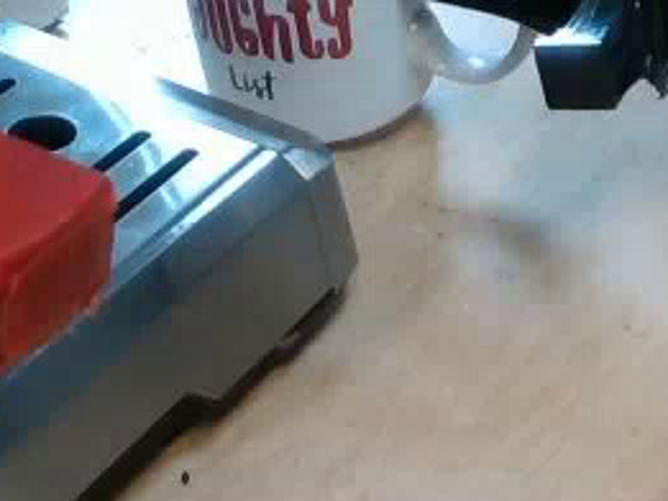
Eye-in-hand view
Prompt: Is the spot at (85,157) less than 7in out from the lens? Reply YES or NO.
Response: NO

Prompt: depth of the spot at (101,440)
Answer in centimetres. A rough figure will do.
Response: About 37cm

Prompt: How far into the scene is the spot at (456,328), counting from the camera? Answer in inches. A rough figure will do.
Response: About 18in

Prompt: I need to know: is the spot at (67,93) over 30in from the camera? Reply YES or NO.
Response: NO

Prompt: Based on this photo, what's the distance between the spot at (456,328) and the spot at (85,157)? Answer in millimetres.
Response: About 118mm

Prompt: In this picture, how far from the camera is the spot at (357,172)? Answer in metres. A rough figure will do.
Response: About 0.51m

